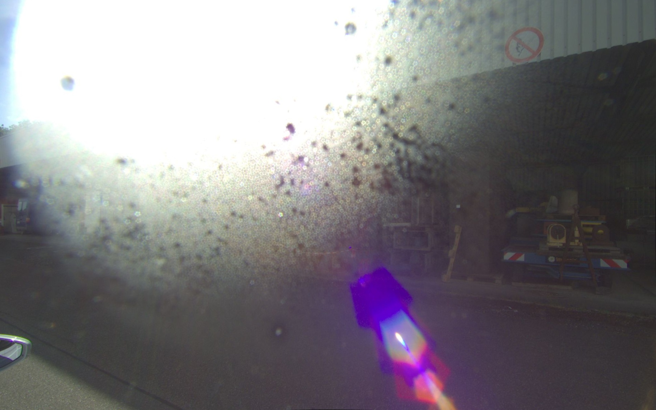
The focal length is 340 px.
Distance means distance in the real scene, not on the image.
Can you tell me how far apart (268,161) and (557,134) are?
15155 mm

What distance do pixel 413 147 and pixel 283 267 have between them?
411 inches

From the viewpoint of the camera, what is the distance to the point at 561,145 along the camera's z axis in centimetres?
1480

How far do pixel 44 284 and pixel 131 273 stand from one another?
1619 millimetres

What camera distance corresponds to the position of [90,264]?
9.31 meters

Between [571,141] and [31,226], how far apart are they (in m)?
28.9

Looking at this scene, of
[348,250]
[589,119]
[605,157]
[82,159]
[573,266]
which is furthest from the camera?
[82,159]

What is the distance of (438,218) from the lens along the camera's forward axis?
348 inches

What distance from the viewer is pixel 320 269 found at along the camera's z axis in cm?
852

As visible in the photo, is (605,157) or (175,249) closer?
(175,249)

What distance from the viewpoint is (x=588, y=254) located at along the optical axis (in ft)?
18.4

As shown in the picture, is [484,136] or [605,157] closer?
[484,136]

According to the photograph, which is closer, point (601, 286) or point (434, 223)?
point (601, 286)

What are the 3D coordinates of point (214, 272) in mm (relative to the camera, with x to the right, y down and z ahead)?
(-2818, 1464, 8283)

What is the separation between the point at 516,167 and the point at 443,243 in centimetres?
1248

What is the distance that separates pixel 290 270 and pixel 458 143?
35.8 feet

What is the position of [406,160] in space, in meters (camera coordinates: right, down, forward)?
(4.04, -2.52, 17.27)

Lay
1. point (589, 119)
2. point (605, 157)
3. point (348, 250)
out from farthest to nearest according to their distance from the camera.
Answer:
1. point (605, 157)
2. point (589, 119)
3. point (348, 250)

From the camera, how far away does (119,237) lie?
11888mm

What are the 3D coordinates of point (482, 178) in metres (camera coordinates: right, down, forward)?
(3.25, -0.66, 7.08)

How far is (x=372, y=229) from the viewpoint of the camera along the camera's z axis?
34.5 feet

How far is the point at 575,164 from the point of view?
55.4ft

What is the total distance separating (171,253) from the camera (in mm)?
11305
